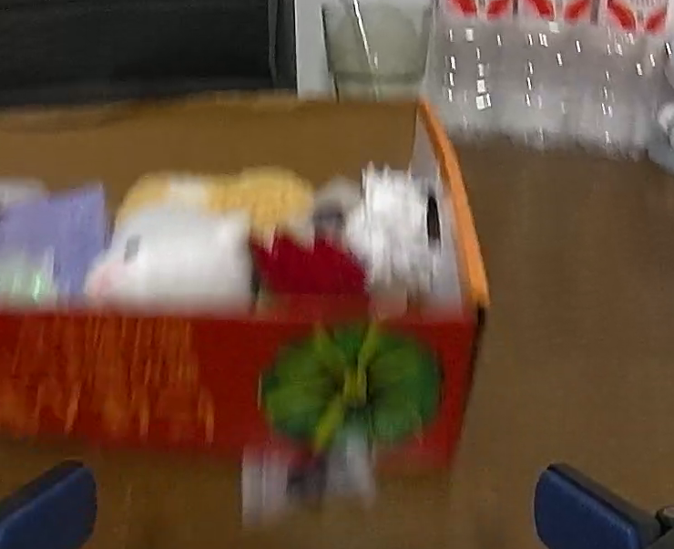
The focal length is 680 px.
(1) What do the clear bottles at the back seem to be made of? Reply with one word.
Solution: Plastic
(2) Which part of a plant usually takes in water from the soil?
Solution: The roots
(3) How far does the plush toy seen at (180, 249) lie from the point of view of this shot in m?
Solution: Estimated at 0.241 m.
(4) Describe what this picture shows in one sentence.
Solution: A blurry view of an open red box holding soft-looking items on a brown surface, with clear bottles behind it and two dark blue gripper fingers at the bottom corners.
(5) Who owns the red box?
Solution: I can't tell from the photo who owns it.
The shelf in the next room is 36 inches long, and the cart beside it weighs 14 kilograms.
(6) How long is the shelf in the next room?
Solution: The shelf is 36 inches long.
